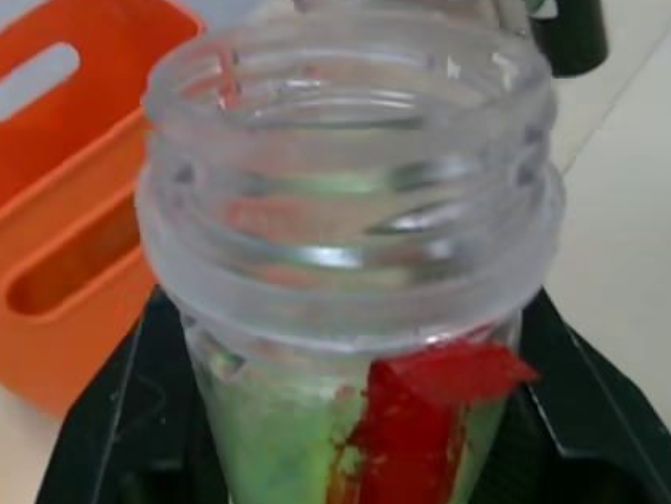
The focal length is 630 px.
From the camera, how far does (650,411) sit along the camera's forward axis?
0.218ft

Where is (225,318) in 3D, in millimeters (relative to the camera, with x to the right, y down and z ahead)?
(-11, 6, 60)

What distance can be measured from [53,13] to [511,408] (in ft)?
1.287

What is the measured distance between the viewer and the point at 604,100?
0.353m

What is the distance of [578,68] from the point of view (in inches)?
13.77

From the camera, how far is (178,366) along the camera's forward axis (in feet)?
0.208

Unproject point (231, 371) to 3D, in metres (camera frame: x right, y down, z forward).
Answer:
(-0.010, 0.011, 0.061)

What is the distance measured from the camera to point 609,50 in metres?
0.376

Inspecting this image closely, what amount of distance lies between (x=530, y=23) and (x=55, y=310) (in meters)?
0.276

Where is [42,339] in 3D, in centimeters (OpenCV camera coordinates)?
(-11.6, 3.5, 24.4)

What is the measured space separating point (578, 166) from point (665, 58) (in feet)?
0.284

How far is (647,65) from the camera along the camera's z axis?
357 millimetres

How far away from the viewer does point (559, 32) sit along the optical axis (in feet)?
1.099

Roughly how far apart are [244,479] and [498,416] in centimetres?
2.6

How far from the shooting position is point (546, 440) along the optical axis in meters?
0.063

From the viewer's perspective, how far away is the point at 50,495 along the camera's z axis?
5.6 cm
